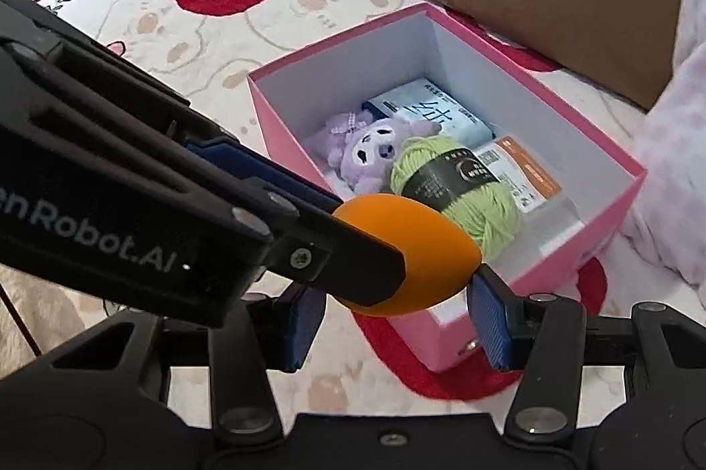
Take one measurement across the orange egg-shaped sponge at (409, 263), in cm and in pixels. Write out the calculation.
Actual size ≈ 3.3 cm
Edge pixels: (404, 197), (414, 311)
Apparent size = sqrt((414 - 404)^2 + (311 - 197)^2) = 114 px
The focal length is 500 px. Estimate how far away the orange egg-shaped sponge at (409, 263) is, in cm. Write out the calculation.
Depth = focal length * actual size / apparent size = 500 * 3.3 / 114 = 14.5 cm
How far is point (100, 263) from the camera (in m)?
0.06
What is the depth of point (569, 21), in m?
0.52
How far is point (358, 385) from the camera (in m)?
0.35
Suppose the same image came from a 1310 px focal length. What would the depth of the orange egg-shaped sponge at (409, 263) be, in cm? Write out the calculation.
Depth = focal length * actual size / apparent size = 1310 * 3.3 / 114 = 37.9 cm
